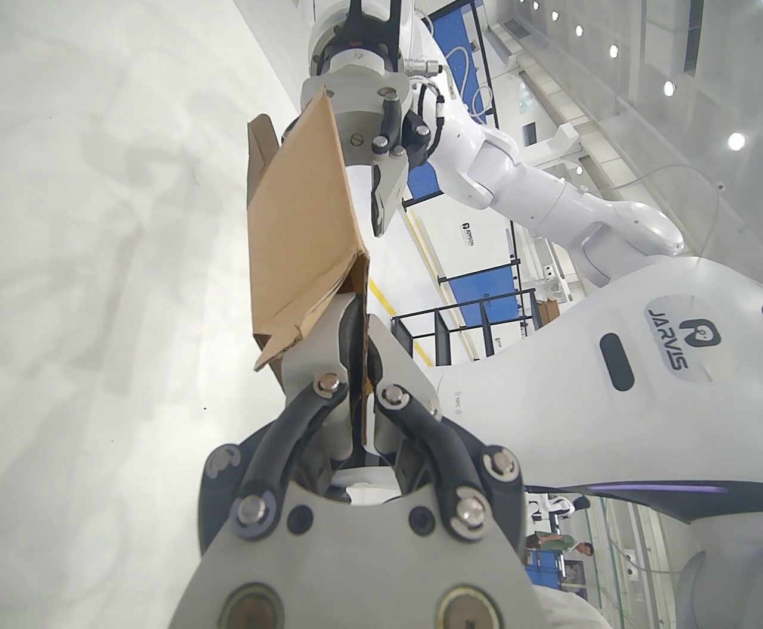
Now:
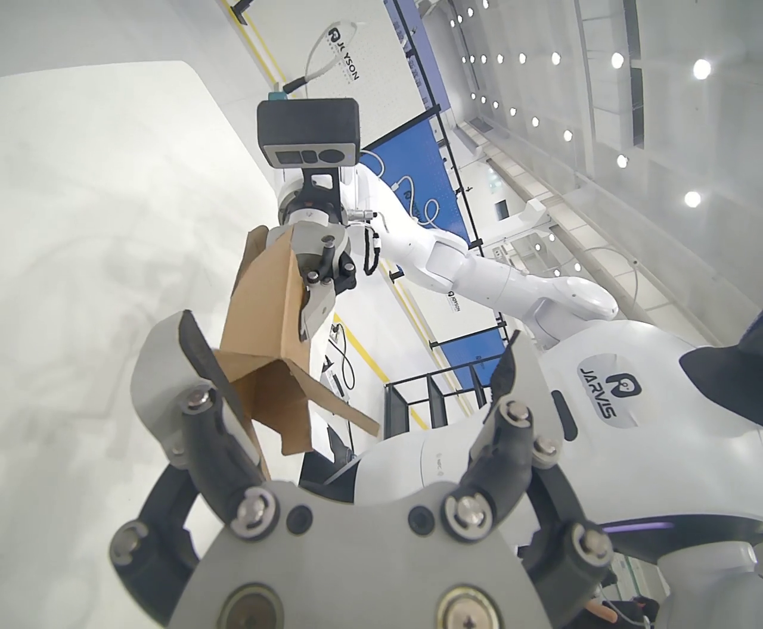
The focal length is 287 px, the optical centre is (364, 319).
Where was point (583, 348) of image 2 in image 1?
[651, 286]
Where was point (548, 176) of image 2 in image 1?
[585, 98]
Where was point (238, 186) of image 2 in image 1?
[241, 62]
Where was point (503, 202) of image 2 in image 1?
[532, 125]
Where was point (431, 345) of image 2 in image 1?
[440, 280]
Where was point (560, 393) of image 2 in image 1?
[616, 337]
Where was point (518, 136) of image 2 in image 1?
[558, 46]
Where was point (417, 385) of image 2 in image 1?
[423, 320]
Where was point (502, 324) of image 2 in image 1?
[515, 261]
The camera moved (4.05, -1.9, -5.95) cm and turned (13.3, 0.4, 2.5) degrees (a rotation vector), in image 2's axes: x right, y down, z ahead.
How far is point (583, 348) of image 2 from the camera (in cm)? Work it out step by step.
In image 1: (651, 286)
Lens distortion: too large to triangulate
Estimated depth ≈ 38.7 cm
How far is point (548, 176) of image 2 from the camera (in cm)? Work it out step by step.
In image 1: (585, 98)
Lens distortion: too large to triangulate
Estimated depth ≈ 508.7 cm
